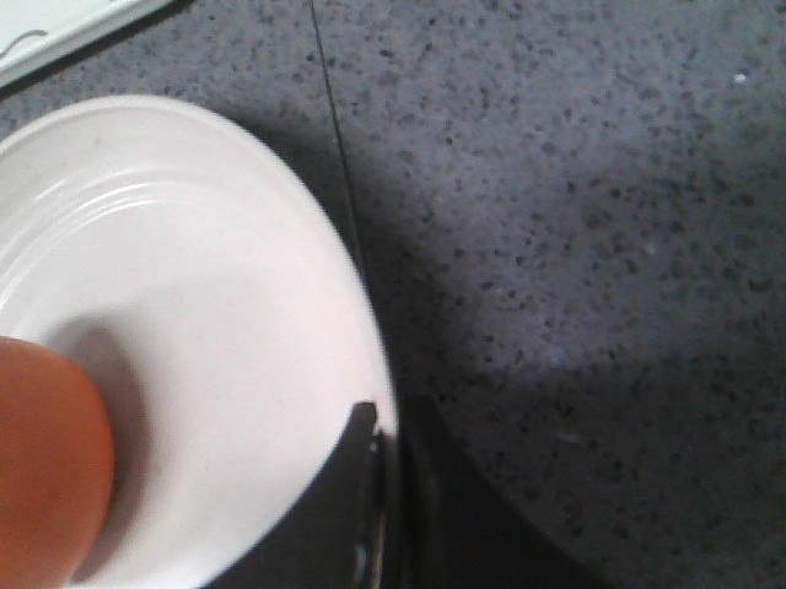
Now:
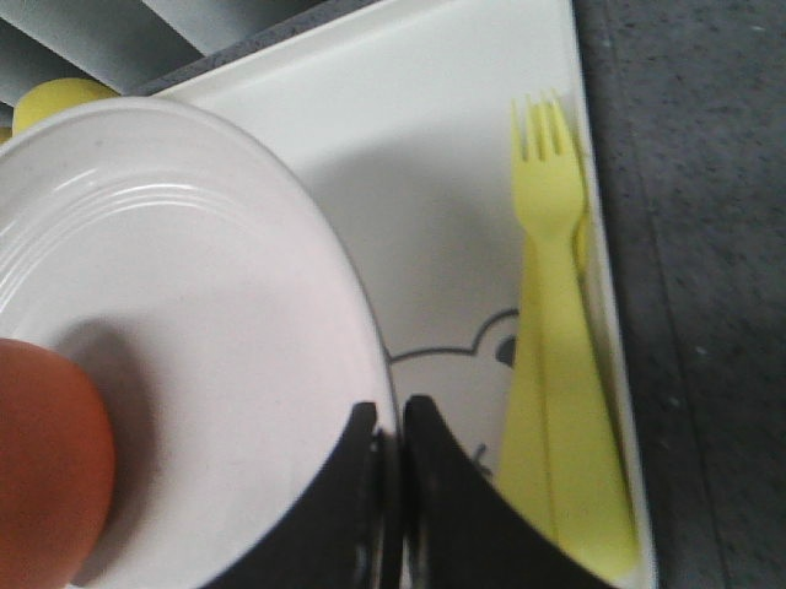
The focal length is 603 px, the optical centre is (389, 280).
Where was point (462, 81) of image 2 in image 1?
out of view
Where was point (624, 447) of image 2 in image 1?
out of view
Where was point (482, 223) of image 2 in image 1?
out of view
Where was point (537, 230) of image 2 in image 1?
out of view
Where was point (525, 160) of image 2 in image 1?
out of view
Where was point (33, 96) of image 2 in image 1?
out of view
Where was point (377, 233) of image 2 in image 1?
out of view
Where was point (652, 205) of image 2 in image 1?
out of view
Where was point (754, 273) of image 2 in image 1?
out of view
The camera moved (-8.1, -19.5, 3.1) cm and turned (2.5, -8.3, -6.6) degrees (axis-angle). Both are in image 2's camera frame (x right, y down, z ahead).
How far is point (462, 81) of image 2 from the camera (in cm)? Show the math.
In image 1: out of view, so can't triangulate
Depth by eye ≈ 26.2 cm
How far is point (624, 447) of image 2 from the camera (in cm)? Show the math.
In image 1: out of view, so can't triangulate
Depth by eye ≈ 18.0 cm
